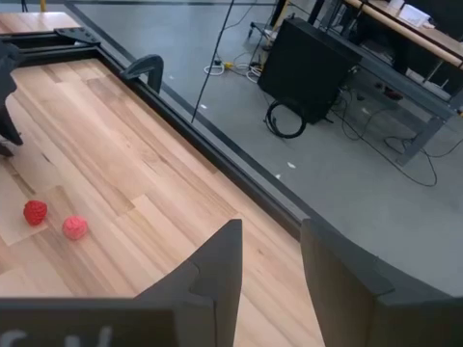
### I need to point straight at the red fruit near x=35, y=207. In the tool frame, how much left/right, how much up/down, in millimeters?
It's 246 mm left and 100 mm down.

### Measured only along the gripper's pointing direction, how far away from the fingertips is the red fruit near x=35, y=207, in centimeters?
I'd say 21.4 cm.

